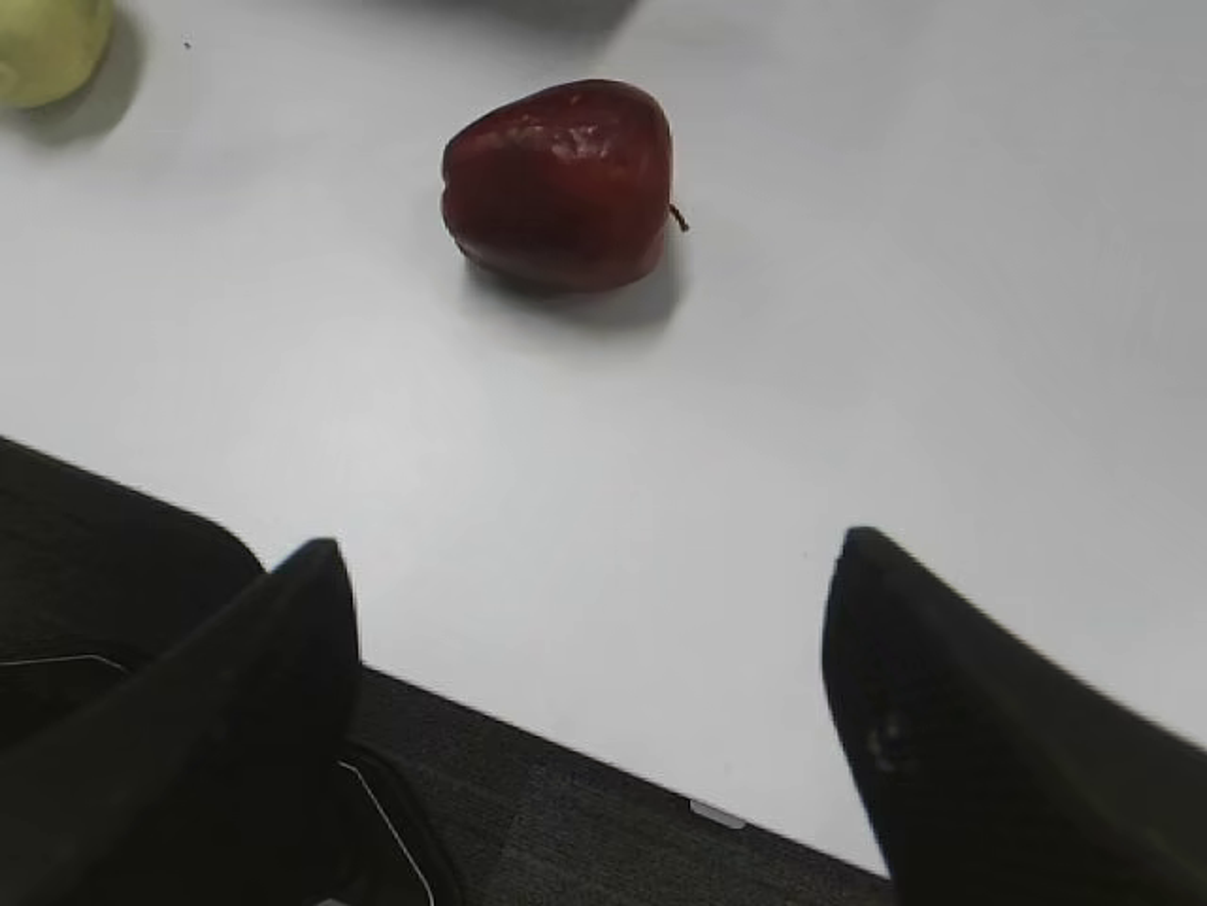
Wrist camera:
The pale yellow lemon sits 32.6 centimeters from the camera.
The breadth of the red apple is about 7.9 centimeters.
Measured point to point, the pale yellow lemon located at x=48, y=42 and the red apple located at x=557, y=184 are 19.1 centimeters apart.
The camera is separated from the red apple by 29.5 centimeters.
